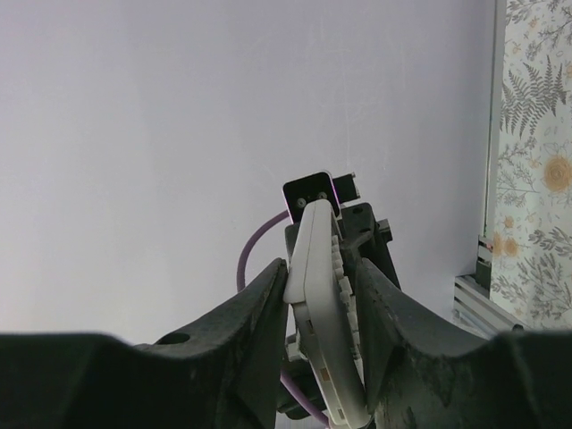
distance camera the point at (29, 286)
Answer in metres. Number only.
0.637
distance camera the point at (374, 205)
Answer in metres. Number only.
0.667
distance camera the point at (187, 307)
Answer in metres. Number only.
0.673
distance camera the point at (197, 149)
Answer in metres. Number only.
0.614
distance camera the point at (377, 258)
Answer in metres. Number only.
0.251
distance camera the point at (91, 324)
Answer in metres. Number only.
0.663
